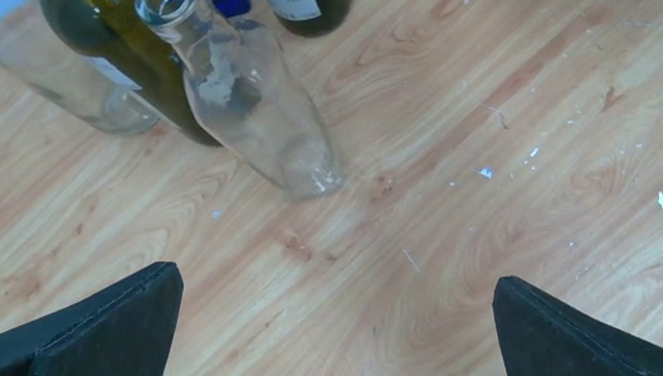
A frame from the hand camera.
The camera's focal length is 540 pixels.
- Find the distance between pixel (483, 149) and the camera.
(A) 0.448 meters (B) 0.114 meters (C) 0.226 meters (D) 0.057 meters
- (A) 0.448 meters
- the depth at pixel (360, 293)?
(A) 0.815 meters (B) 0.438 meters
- (B) 0.438 meters
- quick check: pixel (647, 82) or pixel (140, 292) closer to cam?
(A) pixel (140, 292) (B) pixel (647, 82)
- (A) pixel (140, 292)
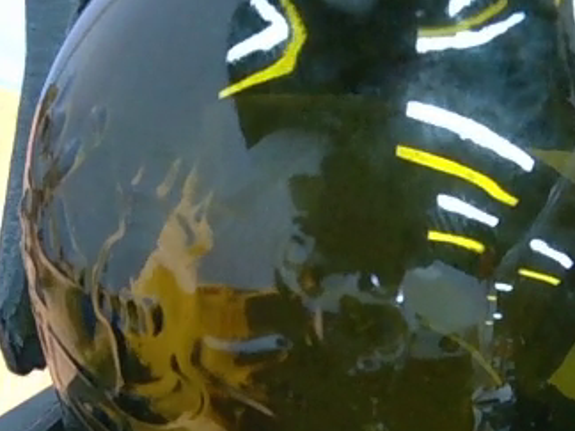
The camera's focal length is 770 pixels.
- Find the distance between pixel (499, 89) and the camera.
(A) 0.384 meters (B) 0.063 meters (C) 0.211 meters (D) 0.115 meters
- (B) 0.063 meters
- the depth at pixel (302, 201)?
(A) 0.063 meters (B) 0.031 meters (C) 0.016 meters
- (A) 0.063 meters
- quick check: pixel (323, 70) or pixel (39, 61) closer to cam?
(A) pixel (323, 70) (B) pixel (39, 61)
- (A) pixel (323, 70)
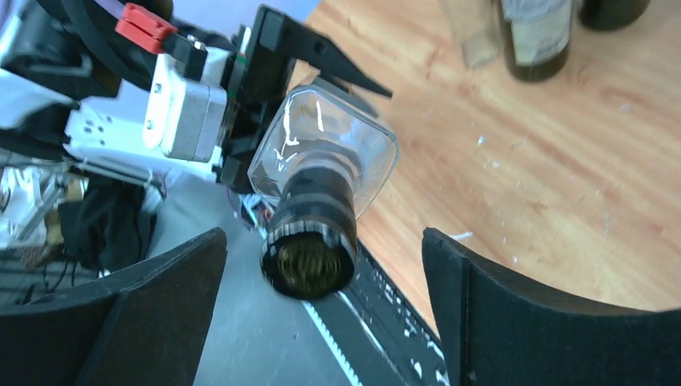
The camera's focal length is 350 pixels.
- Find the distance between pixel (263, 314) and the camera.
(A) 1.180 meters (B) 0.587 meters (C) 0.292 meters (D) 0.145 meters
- (B) 0.587 meters
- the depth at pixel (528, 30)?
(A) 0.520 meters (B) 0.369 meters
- (B) 0.369 meters
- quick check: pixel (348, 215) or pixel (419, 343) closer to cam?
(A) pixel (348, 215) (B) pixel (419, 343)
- (A) pixel (348, 215)
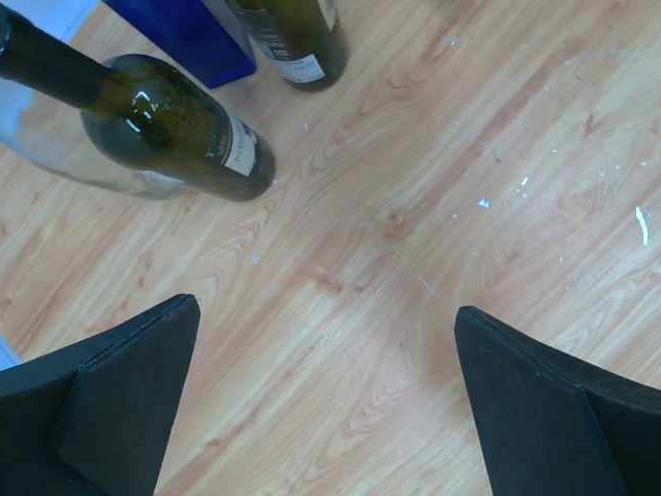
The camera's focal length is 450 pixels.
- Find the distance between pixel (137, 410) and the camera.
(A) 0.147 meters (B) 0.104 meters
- (B) 0.104 meters
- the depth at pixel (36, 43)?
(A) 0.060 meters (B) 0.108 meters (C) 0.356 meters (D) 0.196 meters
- (D) 0.196 meters
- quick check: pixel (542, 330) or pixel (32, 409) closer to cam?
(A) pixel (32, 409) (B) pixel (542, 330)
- (A) pixel (32, 409)
